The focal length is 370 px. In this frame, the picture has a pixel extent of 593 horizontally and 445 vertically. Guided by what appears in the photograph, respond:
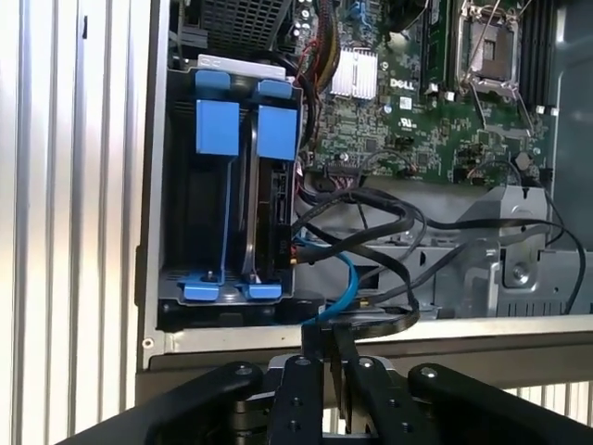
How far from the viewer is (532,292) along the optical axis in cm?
30.7

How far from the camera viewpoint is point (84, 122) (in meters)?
0.304

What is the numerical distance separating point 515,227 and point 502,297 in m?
0.058

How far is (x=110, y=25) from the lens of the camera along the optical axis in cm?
30.9

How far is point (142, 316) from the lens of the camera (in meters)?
0.165

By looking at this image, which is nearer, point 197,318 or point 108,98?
point 197,318

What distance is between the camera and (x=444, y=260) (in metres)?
0.264

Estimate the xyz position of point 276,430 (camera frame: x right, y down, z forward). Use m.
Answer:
(-0.004, 0.043, 0.078)

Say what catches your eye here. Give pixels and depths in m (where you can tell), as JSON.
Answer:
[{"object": "disk", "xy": [275, 198], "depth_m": 0.195}, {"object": "blue wire", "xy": [351, 286]}]

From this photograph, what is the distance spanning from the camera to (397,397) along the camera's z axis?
0.294 ft

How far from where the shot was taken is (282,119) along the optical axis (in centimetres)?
18.9

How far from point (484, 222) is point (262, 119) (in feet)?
0.714

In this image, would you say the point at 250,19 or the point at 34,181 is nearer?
the point at 250,19

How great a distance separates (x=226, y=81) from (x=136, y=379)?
14.3 cm

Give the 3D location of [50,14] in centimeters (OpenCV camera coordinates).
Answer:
(-19.9, -17.3, 29.5)

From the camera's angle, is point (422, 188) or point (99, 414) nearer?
point (99, 414)

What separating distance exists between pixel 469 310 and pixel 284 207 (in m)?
0.145

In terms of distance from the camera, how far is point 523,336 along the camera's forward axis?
221 mm
